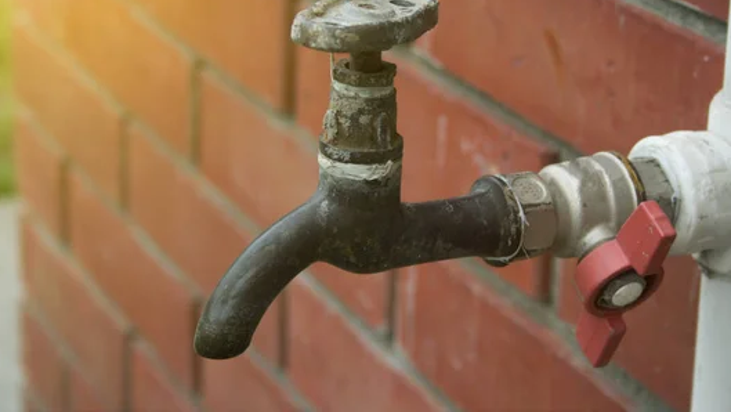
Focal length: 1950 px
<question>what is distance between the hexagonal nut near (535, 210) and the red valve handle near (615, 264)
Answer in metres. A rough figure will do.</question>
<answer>0.03 m.</answer>
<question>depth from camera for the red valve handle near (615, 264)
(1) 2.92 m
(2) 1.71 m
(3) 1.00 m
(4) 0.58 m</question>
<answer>4</answer>
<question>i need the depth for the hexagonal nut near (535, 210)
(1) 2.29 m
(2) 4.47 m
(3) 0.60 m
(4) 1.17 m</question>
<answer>3</answer>
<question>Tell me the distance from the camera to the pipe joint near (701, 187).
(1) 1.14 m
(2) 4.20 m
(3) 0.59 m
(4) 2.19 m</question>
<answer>3</answer>
